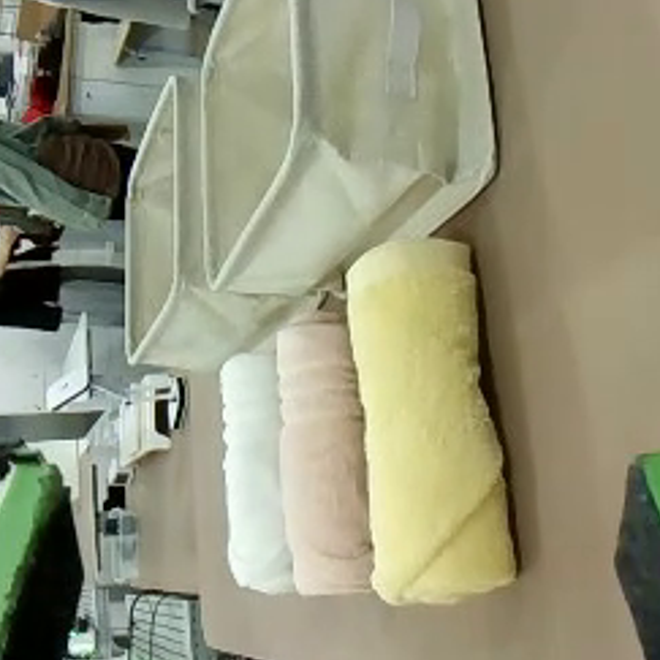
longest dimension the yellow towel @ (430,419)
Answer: 8.3 in
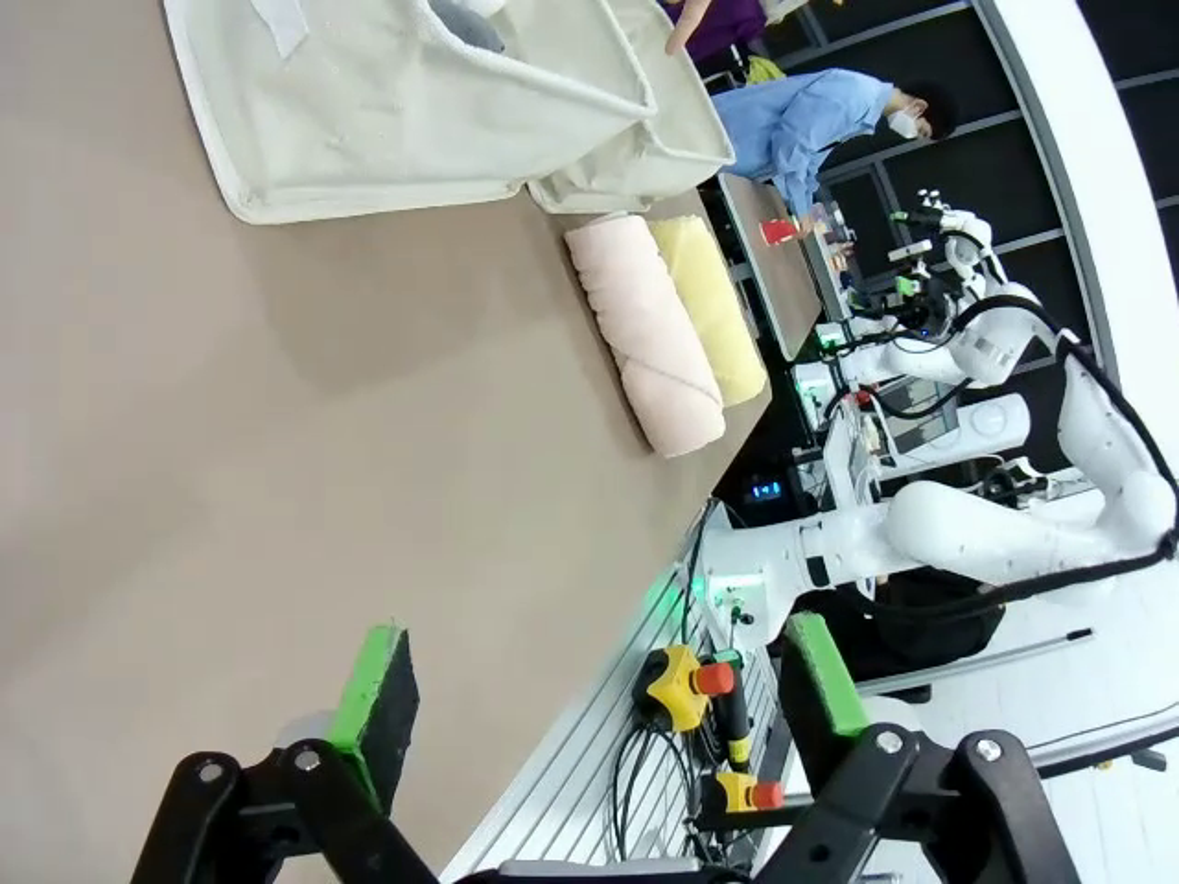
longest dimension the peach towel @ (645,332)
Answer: 8.4 in
